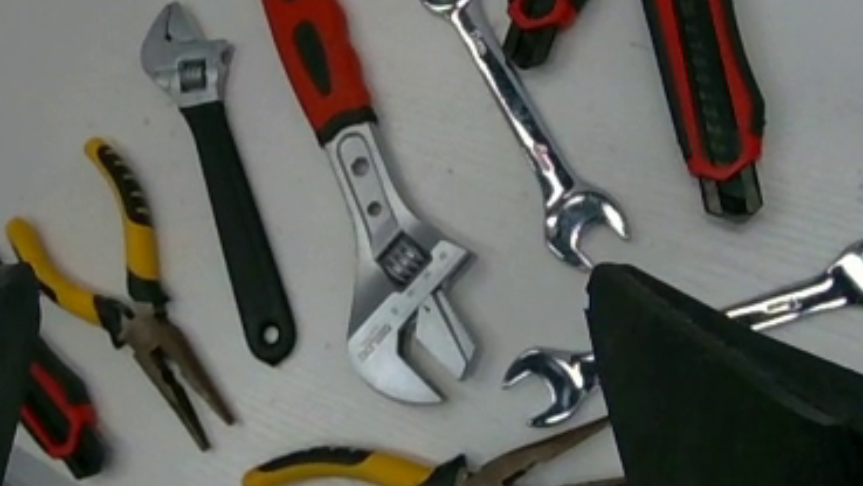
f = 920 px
Prompt: Is pulling the slim combination wrench at <520, 108> to the right in the photo a way to move it away from the black-handled adjustable wrench at <223, 188>?
Response: Yes

Prompt: Scanning the image from left to right, would you reach the black-handled adjustable wrench at <223, 188> before or after the gripper?
Response: Before

Prompt: Which side of the slim combination wrench at <520, 108> would I tap, left or right as seen in the image, to move it closer to the utility knife at <693, 19>?
Response: Left

Prompt: Turning the photo 90 degrees so its right edge becomes the bottom, would the utility knife at <693, 19> be below or above the gripper?
Response: Below

